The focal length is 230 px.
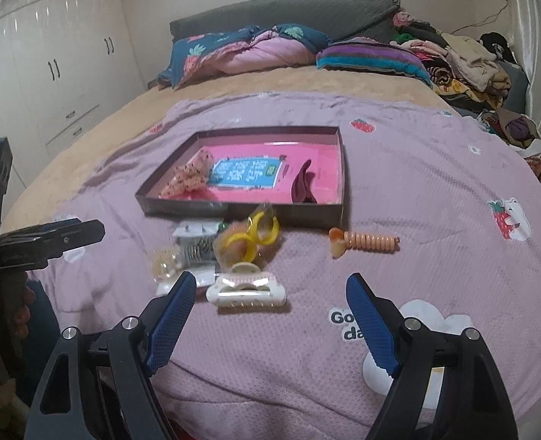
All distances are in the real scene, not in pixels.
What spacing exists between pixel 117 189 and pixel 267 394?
46.7 centimetres

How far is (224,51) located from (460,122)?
1221mm

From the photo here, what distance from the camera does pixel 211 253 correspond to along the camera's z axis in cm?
25.1

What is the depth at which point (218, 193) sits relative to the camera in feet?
1.145

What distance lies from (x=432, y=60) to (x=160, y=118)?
164.5 centimetres

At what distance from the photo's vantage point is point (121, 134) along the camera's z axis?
29.56 inches

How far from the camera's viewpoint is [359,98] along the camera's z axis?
59.6cm

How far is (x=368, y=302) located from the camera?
8.9cm

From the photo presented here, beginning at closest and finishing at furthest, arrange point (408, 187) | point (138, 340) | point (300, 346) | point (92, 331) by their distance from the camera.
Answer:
point (138, 340) < point (300, 346) < point (92, 331) < point (408, 187)

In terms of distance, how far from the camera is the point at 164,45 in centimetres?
188.2

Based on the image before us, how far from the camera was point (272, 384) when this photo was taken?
6.52 inches

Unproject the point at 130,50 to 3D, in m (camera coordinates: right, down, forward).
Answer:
(-1.720, -2.059, 1.878)

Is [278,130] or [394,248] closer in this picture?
[394,248]

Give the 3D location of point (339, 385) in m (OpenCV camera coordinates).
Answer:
(0.059, 0.142, 0.157)

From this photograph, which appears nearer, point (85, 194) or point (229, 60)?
point (85, 194)

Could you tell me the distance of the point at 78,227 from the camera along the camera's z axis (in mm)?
134

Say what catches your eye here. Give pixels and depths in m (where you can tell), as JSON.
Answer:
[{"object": "orange spiral hair tie", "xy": [364, 241]}, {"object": "clear bag", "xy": [254, 232]}, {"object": "shallow dark box", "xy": [235, 207], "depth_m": 0.278}]

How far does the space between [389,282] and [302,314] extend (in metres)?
0.095
